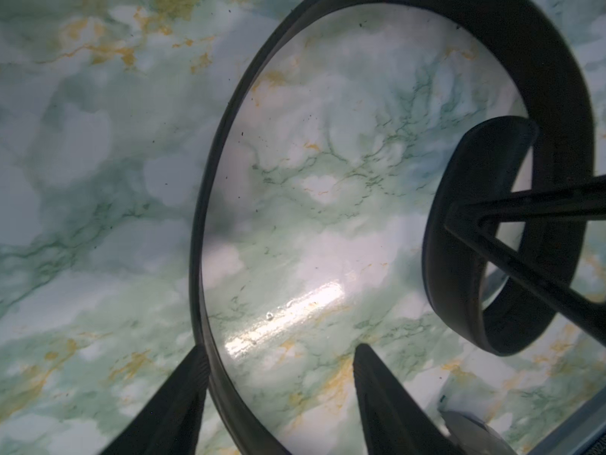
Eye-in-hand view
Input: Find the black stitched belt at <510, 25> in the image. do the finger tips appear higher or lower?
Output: lower
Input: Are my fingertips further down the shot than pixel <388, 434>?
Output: no
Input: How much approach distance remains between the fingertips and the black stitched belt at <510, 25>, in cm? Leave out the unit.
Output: 14.5
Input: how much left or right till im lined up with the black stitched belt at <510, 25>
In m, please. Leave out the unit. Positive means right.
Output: 0.159
